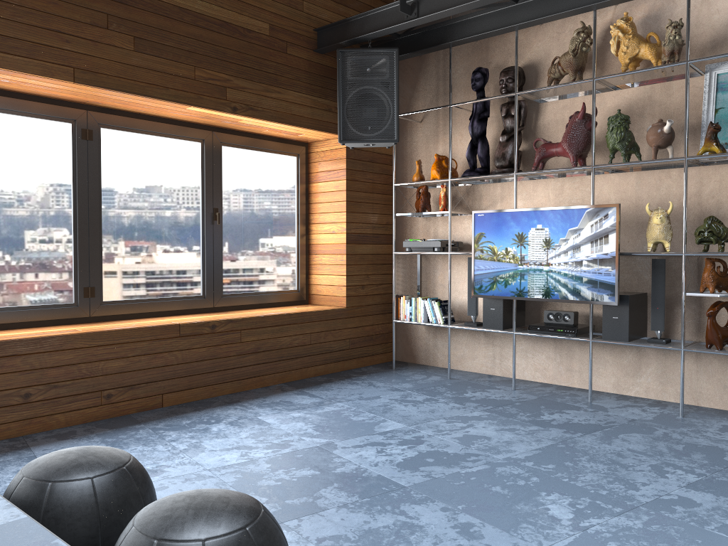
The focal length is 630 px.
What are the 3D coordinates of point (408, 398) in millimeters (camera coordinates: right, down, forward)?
(303, 864, 4295)

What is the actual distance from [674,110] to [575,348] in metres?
1.77

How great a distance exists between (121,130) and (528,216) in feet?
9.32

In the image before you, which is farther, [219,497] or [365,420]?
[365,420]

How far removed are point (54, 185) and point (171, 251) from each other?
0.92 metres

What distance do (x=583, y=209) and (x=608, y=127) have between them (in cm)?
56

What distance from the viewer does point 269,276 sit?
208 inches

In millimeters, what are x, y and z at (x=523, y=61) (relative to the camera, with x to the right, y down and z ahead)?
(1231, -1621, 4861)

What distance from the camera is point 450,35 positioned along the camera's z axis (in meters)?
4.78

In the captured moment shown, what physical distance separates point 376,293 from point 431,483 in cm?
294

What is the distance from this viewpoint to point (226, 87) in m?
4.36

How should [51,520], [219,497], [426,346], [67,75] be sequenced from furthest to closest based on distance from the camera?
[426,346] → [67,75] → [51,520] → [219,497]

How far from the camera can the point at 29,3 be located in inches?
134

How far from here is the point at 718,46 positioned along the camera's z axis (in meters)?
3.96

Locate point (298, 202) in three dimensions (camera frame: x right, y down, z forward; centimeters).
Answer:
(-57, -60, 548)

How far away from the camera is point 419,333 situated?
18.3ft

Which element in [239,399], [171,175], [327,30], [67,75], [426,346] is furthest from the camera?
[426,346]

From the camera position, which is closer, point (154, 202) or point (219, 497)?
point (219, 497)

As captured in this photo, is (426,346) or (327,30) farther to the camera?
(426,346)

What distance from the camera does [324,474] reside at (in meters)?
2.83

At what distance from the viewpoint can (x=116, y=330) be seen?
3.80 m

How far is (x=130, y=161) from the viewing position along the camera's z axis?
14.2 ft

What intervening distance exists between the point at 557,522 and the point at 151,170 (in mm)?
3480
